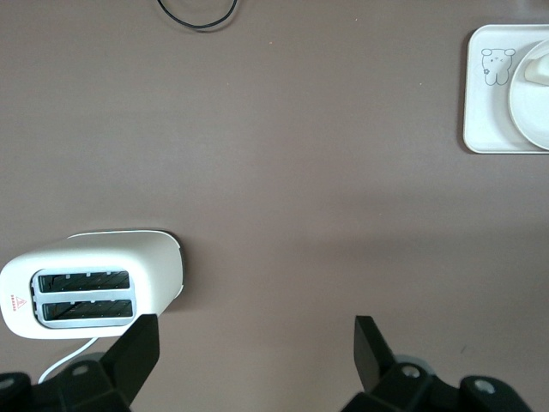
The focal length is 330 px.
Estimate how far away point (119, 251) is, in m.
0.468
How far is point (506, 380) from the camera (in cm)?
65.4
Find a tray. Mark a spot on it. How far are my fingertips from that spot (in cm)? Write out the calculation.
Where the fingertips would meet: at (256, 335), depth ≈ 16.4 cm
Tray: at (491, 132), depth ≈ 60.2 cm
Ahead = object depth - fingertip depth = 60.2 - 16.4 = 43.8 cm
Right of the fingertips ≈ 40.1 cm
Down from the fingertips ≈ -20.3 cm
Distance = √(ahead² + right² + down²) = √(43.8² + 40.1² + (-20.3)²) = 62.8 cm
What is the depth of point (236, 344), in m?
0.638
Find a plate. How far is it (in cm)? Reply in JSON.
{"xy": [528, 98], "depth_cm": 59.7}
